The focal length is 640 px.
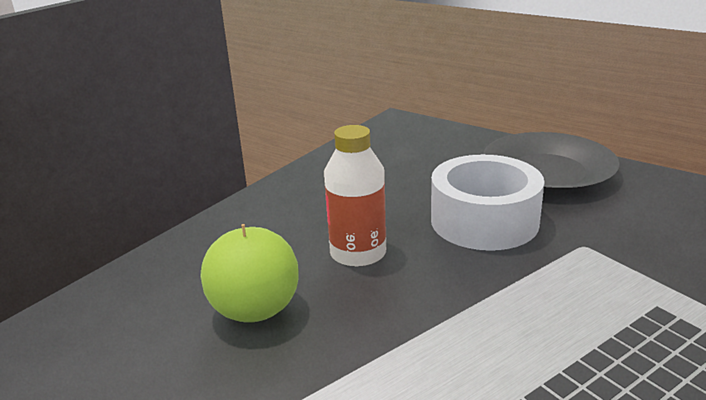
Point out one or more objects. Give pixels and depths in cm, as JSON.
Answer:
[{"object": "bottle", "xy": [355, 199], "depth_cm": 54.6}, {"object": "plate", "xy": [559, 157], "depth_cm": 74.5}]

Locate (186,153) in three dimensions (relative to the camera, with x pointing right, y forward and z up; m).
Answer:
(-0.282, 1.088, 0.078)

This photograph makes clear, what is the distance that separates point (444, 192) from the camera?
59.1 cm

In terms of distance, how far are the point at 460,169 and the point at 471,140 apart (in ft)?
0.576

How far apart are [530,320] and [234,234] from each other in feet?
0.773

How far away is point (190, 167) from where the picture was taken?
1103 mm

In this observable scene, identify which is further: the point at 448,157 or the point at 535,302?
the point at 448,157

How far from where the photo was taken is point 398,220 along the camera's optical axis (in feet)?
2.117

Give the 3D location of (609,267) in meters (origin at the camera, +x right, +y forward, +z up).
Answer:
(0.215, 0.538, -0.057)

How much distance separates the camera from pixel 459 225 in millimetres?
589

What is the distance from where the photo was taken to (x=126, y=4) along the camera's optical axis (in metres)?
0.928

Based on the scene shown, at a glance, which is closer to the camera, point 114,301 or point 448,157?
point 114,301

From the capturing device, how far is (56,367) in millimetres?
480

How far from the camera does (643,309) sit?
48.9cm

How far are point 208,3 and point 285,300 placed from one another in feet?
2.292

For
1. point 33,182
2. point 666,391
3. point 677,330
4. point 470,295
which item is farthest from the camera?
point 33,182

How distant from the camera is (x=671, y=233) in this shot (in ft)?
1.971

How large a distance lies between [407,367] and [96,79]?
68.6 cm
